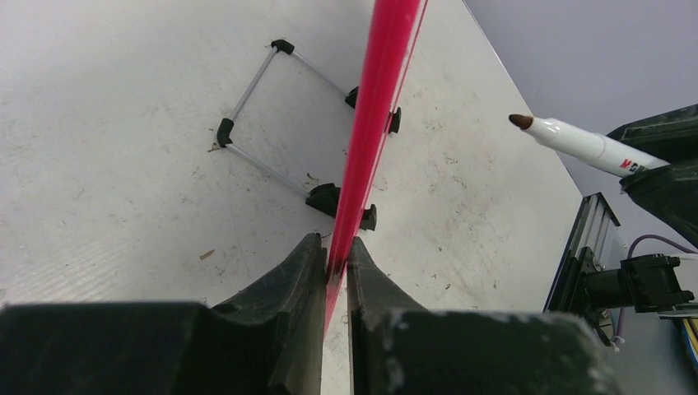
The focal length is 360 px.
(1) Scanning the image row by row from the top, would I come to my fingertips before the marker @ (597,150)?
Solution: No.
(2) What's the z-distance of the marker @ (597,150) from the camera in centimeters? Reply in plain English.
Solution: Judging by eye, the marker @ (597,150) is 10.6 cm from the camera.
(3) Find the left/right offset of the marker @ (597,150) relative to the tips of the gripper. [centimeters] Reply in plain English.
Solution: The side-to-side move that centers the gripper on the marker @ (597,150) is 8.0 cm right.
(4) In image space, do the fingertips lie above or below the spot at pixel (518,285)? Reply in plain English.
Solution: In the shot, the fingertips are above the spot at pixel (518,285).
